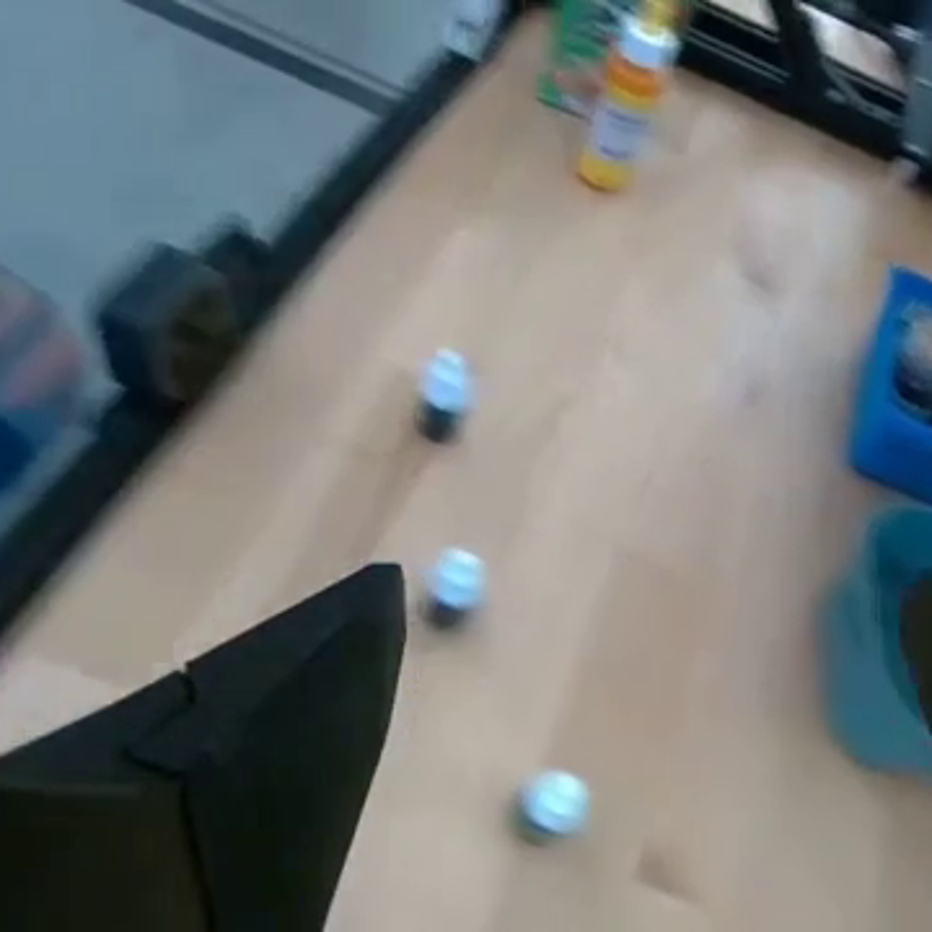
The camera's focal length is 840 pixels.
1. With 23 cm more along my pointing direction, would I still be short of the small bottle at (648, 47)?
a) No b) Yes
b) Yes
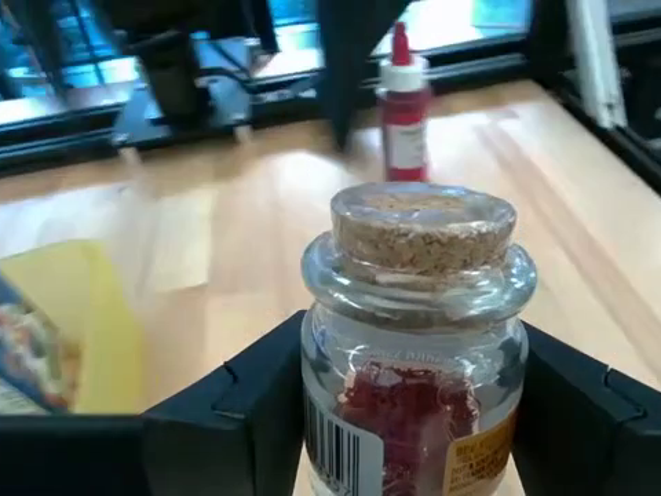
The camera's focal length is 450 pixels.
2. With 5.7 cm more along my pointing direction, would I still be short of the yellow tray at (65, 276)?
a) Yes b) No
a) Yes
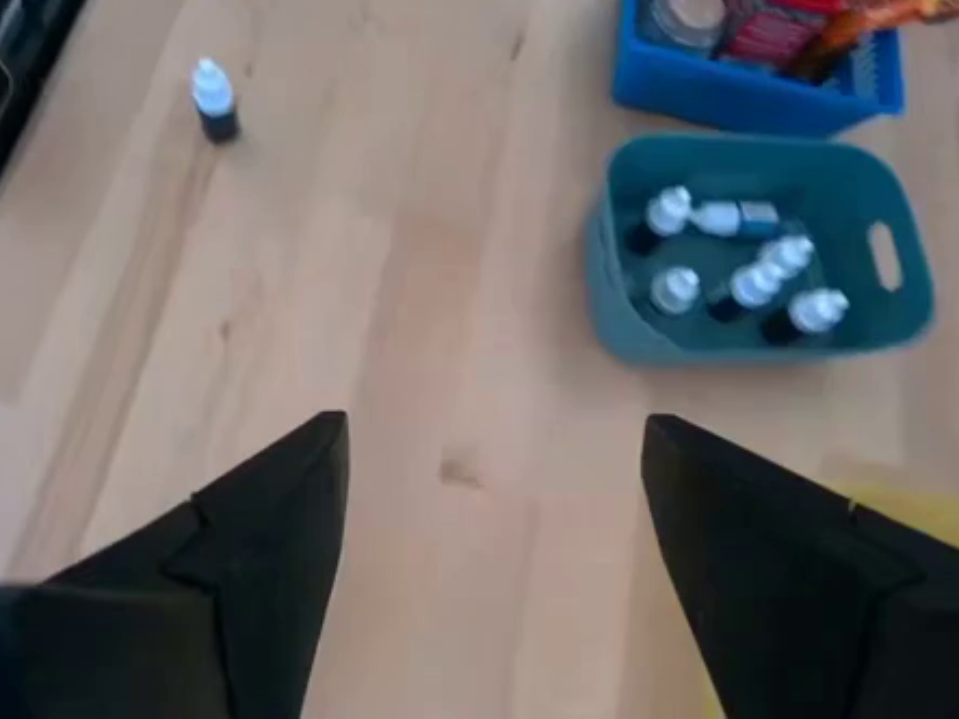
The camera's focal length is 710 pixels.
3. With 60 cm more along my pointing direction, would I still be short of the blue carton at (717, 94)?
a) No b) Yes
a) No
